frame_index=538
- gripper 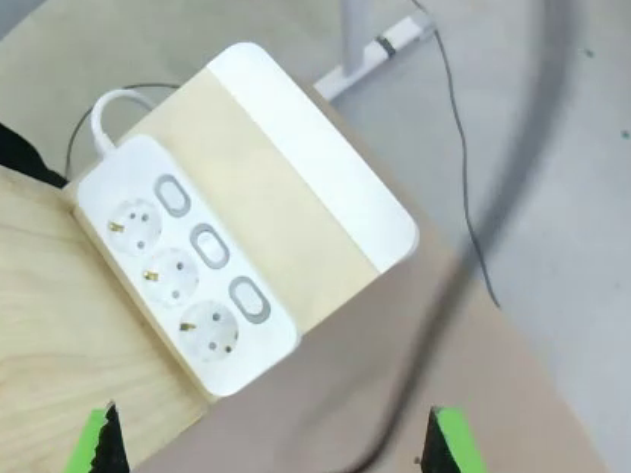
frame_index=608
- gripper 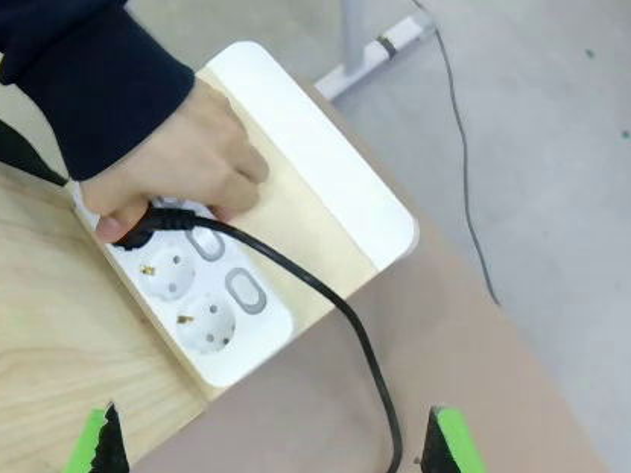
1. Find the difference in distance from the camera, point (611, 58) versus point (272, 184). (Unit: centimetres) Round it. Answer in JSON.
{"answer_cm": 96}
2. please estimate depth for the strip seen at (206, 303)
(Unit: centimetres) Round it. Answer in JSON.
{"answer_cm": 34}
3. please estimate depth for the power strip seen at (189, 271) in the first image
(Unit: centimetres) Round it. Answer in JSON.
{"answer_cm": 34}
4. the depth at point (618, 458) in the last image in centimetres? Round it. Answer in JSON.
{"answer_cm": 119}
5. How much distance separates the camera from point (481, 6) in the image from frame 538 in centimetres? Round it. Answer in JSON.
{"answer_cm": 139}
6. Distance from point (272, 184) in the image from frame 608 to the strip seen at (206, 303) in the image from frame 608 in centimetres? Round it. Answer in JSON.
{"answer_cm": 10}
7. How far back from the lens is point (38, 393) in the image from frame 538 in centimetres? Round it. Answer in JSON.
{"answer_cm": 19}
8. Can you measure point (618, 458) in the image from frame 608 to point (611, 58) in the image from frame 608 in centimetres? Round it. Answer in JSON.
{"answer_cm": 106}
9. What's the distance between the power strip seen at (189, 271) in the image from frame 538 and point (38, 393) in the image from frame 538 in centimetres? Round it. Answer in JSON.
{"answer_cm": 15}
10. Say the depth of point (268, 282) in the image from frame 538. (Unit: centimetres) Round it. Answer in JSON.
{"answer_cm": 37}
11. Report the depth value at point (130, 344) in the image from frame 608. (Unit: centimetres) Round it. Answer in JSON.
{"answer_cm": 32}
